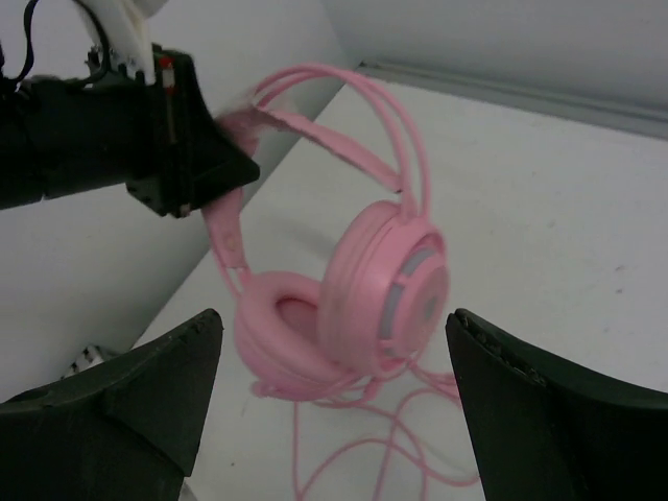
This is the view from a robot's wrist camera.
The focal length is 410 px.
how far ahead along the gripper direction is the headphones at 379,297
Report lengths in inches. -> Approximately 1.6 in
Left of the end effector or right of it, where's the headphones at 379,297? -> Right
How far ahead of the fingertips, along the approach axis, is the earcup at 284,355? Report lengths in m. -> Approximately 0.038 m
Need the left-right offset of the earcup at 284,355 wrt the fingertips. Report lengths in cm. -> Left: 2.8 cm
